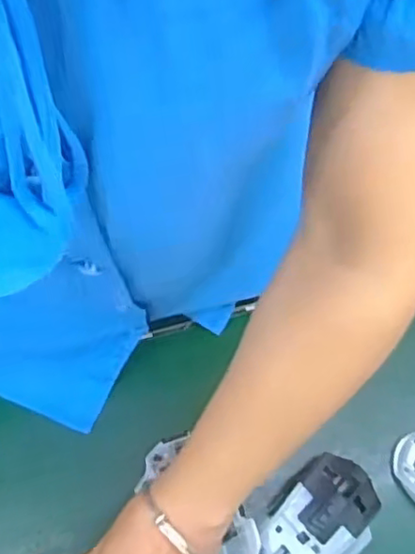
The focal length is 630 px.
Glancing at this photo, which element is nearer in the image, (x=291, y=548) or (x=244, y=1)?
(x=244, y=1)

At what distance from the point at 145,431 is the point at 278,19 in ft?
1.234

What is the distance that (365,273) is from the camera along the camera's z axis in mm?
265

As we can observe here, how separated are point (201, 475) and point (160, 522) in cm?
4.1

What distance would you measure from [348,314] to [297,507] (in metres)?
0.216

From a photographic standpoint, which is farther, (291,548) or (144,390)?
(144,390)

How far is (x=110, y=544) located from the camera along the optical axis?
1.261ft

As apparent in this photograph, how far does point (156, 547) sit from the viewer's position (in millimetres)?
370

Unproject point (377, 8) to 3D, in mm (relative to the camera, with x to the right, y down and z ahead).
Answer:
(51, -80, 192)

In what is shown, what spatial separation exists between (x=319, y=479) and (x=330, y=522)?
3.0cm

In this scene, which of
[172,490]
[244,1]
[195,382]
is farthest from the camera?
[195,382]

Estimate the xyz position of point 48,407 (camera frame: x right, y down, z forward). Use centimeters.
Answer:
(-12.1, 9.9, 47.5)

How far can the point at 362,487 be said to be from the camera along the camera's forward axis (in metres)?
0.467

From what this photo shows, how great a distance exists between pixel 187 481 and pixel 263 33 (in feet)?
0.897

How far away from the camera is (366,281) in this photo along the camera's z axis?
0.874 ft

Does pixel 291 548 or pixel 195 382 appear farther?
pixel 195 382

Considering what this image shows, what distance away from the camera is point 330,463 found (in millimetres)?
471

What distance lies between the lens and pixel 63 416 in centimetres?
47.5

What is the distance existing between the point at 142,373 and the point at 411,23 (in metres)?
0.372

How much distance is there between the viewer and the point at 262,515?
0.446 meters

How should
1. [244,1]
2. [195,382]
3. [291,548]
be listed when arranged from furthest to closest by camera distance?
[195,382]
[291,548]
[244,1]

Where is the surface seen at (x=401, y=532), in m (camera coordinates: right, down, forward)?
(0.151, 0.201, 0.502)

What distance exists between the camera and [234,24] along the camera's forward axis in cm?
16.8
